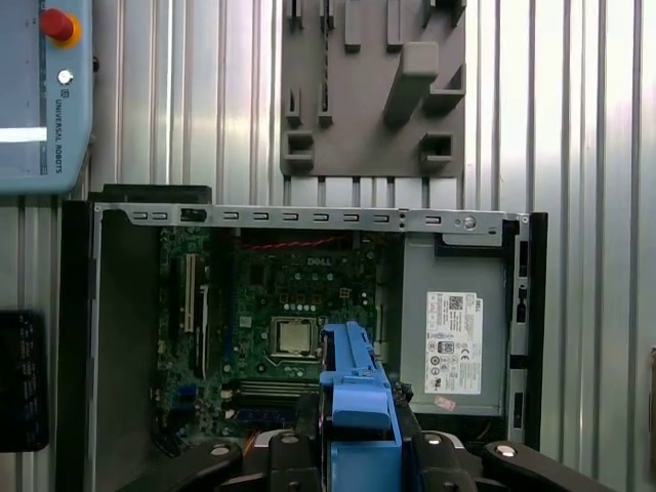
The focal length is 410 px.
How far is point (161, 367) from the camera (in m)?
0.455
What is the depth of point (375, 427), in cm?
12.5
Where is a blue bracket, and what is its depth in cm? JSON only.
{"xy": [365, 465], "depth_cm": 11.9}
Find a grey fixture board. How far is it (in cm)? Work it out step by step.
Position in the image: (367, 112)
Opposite edges: (282, 88), (463, 88)
Apparent size = 463 − 282 = 181 px
Actual size ≈ 19.8 cm
Distance from the camera = focal length × actual size ÷ apparent size = 410 × 19.8 ÷ 181 = 44.9 cm
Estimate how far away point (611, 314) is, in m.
0.455
